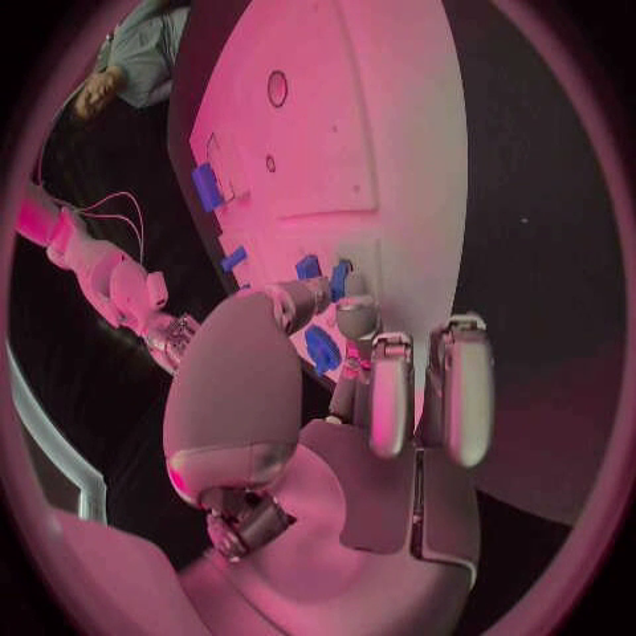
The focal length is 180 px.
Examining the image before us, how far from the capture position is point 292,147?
0.108 metres

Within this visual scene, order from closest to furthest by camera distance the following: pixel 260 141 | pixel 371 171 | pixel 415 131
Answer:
pixel 415 131, pixel 371 171, pixel 260 141

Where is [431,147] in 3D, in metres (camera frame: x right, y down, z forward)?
(0.055, -0.069, 0.064)

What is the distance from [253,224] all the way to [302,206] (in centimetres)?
10.4

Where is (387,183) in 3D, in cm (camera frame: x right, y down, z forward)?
(3.9, -6.3, 8.9)

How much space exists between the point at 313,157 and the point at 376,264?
0.243 ft

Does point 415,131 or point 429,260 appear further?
point 429,260

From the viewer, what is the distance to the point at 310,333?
23.5cm

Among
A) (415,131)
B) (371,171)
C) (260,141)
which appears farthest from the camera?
(260,141)

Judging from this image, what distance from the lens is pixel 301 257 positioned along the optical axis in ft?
0.565

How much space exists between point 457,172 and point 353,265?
8.7 cm

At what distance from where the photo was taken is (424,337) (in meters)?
0.125

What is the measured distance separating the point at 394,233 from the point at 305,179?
71 mm

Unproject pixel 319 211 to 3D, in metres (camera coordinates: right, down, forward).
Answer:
(-0.001, -0.064, 0.124)

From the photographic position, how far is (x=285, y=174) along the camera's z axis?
126 mm

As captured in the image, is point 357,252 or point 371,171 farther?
point 357,252

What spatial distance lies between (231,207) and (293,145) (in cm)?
16.9

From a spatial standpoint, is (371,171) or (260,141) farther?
(260,141)

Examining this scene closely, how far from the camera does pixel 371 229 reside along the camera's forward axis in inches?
4.38

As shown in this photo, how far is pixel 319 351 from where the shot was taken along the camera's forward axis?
23.0 centimetres

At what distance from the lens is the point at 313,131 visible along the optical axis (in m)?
0.092

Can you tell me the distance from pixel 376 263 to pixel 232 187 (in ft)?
0.553

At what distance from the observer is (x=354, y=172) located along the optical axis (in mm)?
93
